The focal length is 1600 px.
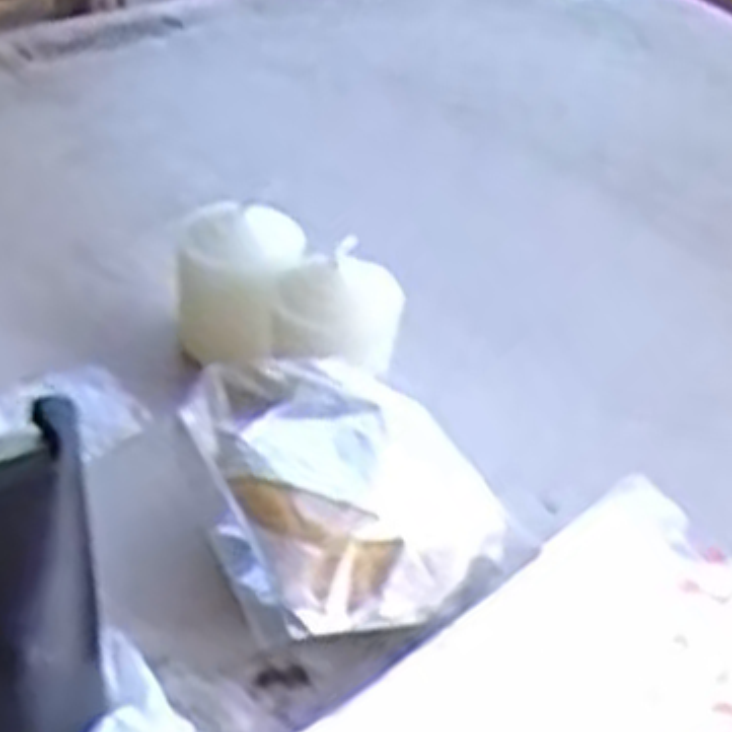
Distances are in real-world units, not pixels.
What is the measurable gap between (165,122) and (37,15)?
128 mm

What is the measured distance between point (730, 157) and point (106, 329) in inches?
11.33

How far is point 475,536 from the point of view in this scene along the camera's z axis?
411mm

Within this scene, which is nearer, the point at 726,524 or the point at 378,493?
the point at 378,493

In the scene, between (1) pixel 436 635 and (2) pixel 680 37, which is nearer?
(1) pixel 436 635

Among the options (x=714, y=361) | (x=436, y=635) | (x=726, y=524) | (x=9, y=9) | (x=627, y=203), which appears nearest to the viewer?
(x=436, y=635)

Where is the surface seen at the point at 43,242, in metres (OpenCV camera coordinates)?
(-0.109, -0.042, 0.546)

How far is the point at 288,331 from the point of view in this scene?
0.470 m

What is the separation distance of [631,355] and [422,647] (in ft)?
0.568

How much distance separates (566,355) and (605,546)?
123mm

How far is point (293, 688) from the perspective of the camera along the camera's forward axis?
401 mm

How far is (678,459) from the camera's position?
48.8 centimetres

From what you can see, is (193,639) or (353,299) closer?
(193,639)

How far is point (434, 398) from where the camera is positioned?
489mm

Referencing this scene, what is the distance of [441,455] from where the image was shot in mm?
421

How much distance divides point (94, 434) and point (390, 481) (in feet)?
0.324

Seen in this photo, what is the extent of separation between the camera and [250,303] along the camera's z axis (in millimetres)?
477

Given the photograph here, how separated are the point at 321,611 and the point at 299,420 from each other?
61mm

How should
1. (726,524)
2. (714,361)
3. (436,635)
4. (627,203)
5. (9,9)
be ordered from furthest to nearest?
(9,9) → (627,203) → (714,361) → (726,524) → (436,635)

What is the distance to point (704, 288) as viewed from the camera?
568 mm

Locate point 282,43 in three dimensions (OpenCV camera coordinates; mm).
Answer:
(-36, -137, 696)

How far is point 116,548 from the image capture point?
0.426 metres

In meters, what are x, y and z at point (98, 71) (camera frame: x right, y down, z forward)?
(-0.111, -0.121, 0.671)
